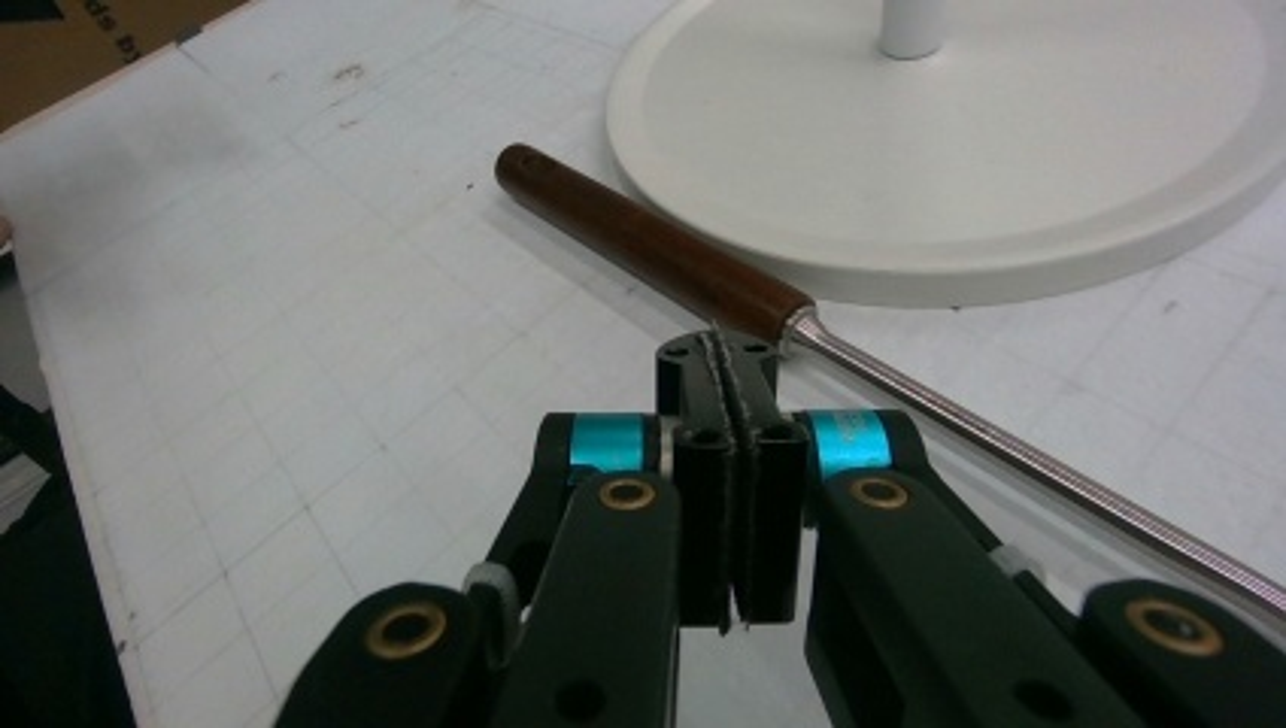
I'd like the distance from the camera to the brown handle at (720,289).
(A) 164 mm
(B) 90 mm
A
